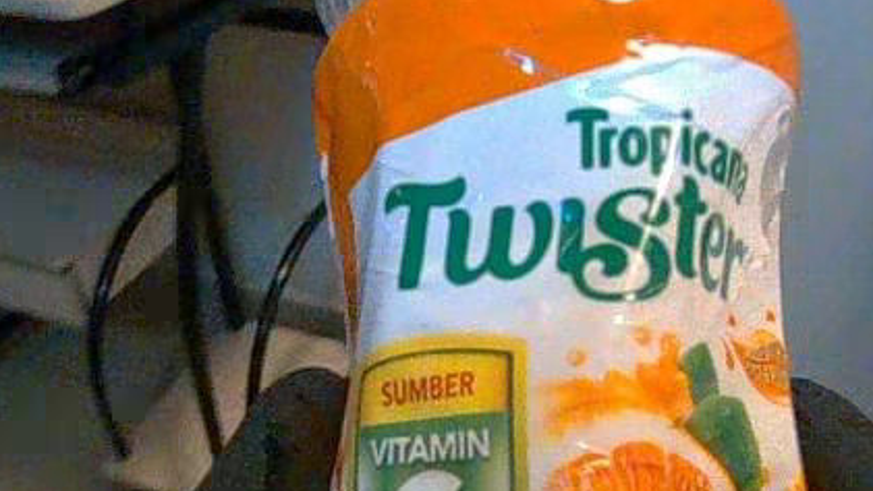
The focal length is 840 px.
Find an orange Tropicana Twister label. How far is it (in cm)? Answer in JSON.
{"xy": [560, 456], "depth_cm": 6.6}
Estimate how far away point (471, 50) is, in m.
0.073
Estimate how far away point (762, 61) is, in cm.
7.9
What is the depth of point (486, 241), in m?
0.071
